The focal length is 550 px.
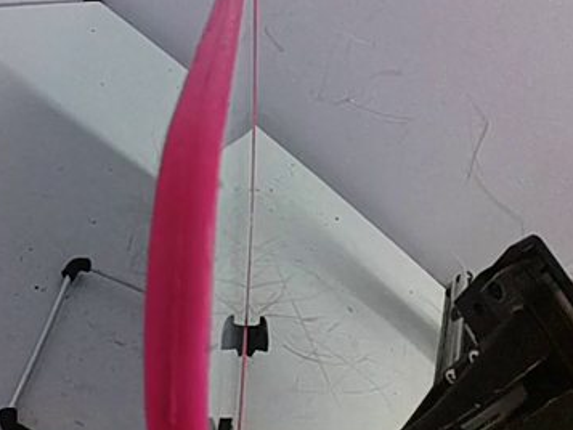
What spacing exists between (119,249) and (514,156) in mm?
559

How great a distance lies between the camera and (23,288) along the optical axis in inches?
13.69

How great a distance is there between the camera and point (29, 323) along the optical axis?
33.0 cm

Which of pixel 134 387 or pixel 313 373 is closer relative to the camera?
pixel 134 387

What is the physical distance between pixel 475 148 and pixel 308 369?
17.02 inches

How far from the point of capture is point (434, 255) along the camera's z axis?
81.4 cm

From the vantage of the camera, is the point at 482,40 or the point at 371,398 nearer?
the point at 371,398

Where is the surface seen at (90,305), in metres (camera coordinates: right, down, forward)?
(-0.141, 0.068, 0.377)

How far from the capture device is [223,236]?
546mm

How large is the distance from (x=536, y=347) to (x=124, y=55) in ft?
2.205

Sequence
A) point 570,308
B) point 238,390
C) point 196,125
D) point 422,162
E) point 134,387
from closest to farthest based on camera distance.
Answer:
1. point 196,125
2. point 570,308
3. point 134,387
4. point 238,390
5. point 422,162

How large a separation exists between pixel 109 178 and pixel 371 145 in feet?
1.371

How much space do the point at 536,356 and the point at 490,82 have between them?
61.3 cm

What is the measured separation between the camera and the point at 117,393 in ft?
1.109

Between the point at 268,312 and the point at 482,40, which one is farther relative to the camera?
the point at 482,40

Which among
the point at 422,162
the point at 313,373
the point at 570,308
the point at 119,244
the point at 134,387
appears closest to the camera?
the point at 570,308

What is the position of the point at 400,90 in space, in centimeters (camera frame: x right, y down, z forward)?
(16.4, -17.3, 75.3)

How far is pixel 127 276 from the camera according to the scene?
421 mm

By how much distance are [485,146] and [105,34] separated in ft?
1.858

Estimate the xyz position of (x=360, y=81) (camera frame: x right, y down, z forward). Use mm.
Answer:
(108, -190, 765)

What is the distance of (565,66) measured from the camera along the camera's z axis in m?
0.669

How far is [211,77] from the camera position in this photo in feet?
0.226

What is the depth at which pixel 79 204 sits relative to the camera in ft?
1.461
